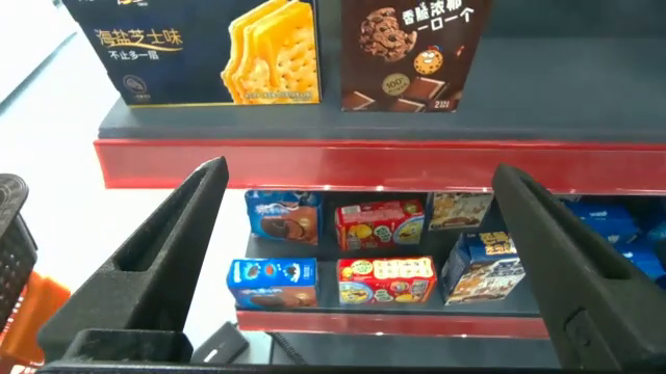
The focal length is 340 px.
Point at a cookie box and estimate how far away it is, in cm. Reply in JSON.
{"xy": [274, 282], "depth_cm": 50.3}
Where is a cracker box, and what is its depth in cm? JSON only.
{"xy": [221, 52], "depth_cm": 24.0}
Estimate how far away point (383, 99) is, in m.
0.255
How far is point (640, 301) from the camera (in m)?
0.072
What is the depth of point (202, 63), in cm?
24.7
